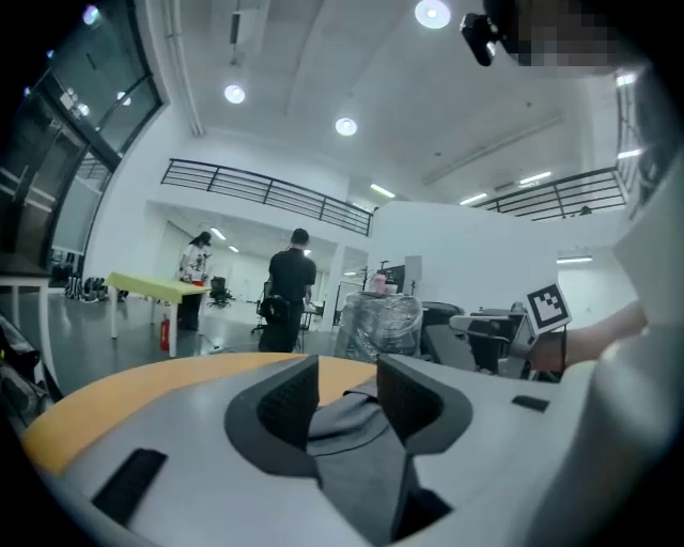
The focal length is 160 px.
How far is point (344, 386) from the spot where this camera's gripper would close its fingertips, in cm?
44.5

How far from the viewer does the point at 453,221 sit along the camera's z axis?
7.596 feet

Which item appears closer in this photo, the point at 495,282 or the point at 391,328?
the point at 391,328

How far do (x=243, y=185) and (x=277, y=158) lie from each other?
130.5 centimetres

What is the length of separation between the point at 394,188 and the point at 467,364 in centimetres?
611.0

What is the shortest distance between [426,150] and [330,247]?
14.293 ft

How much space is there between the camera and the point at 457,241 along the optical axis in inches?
87.12

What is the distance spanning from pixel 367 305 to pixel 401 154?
5495 millimetres

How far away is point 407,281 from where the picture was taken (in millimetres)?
2591

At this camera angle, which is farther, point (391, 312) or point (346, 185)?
point (346, 185)

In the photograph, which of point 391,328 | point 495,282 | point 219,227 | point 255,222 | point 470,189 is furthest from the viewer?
point 470,189

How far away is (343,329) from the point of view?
144.8 centimetres

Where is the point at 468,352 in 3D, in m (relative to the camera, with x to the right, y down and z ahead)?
(0.633, 0.395, 0.669)

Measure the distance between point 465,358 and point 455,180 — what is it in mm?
6889

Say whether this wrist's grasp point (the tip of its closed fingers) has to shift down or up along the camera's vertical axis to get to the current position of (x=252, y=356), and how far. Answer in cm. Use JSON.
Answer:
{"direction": "down", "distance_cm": 23.9}

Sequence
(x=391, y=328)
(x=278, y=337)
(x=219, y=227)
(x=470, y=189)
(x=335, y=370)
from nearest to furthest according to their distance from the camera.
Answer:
(x=335, y=370) → (x=391, y=328) → (x=278, y=337) → (x=219, y=227) → (x=470, y=189)

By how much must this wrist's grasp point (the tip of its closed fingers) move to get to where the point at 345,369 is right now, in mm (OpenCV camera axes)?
(-8, 306, 459)

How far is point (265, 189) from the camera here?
3.62 m

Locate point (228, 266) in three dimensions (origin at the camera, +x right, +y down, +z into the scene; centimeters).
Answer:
(-512.4, -39.3, 615.3)

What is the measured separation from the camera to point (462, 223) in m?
2.17

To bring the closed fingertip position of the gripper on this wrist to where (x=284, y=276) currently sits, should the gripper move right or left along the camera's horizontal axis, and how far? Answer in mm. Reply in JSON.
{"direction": "left", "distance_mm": 538}

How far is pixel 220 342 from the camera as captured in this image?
6.461 feet

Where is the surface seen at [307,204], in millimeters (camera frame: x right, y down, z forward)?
(-1038, -1925, 4106)

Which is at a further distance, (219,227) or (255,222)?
(219,227)

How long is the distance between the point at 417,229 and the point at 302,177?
3403 mm

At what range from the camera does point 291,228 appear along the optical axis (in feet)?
12.42

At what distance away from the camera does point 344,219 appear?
463.1 centimetres
